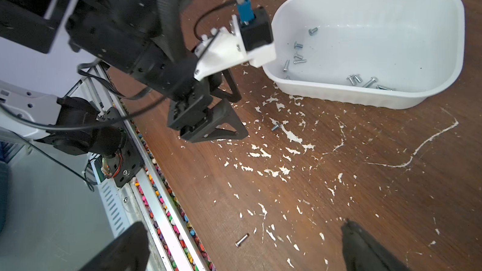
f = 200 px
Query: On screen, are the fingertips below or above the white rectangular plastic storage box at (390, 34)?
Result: Below.
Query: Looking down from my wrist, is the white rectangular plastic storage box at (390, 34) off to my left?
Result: no
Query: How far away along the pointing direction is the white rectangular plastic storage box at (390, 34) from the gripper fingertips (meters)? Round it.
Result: Approximately 0.29m.
